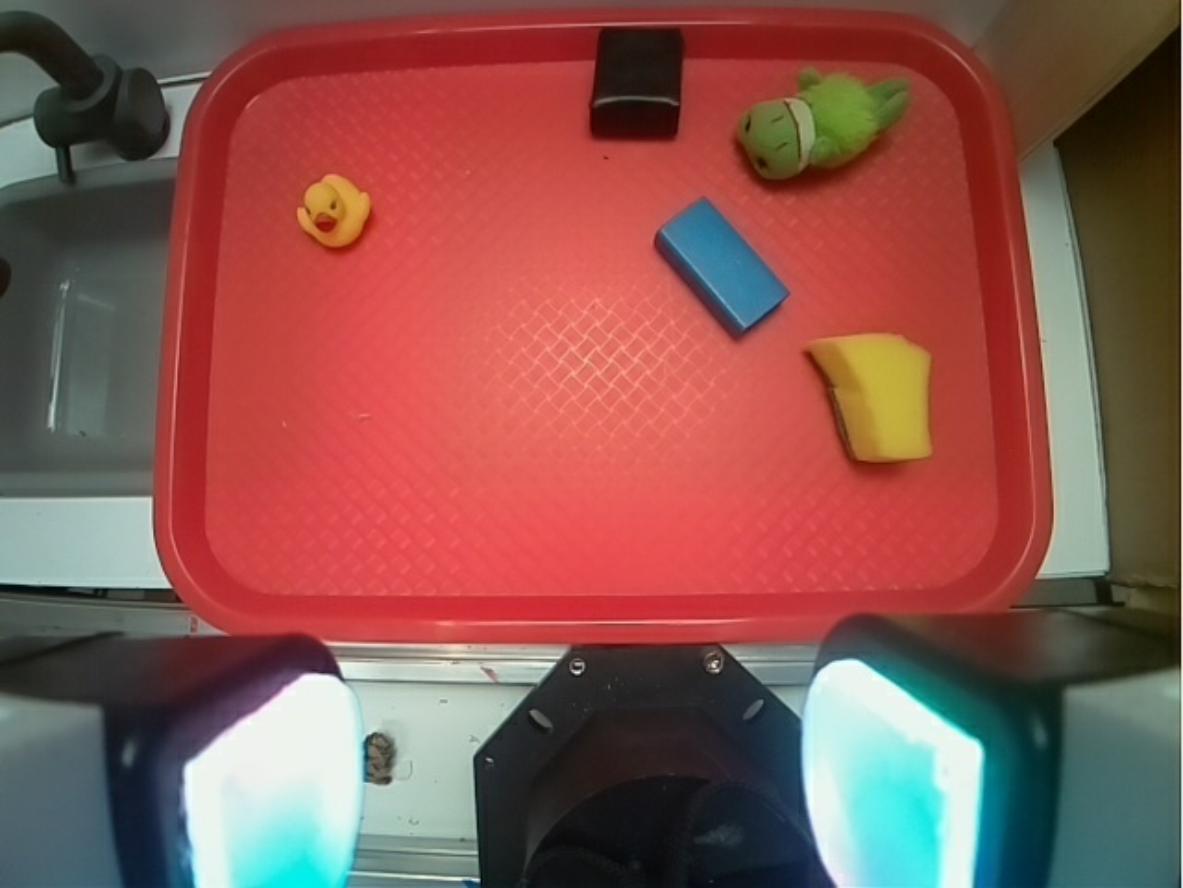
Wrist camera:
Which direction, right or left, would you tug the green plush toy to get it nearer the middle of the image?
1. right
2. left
2. left
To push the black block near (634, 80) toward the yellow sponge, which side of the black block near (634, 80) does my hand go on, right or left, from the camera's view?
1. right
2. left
2. left
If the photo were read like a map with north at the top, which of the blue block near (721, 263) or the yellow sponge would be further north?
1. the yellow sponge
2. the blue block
2. the blue block
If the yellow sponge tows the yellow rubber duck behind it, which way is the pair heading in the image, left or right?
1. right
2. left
1. right
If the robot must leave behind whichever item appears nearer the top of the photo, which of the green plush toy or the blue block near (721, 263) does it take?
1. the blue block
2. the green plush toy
1. the blue block
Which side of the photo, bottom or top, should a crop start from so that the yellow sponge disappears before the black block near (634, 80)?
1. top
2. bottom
2. bottom
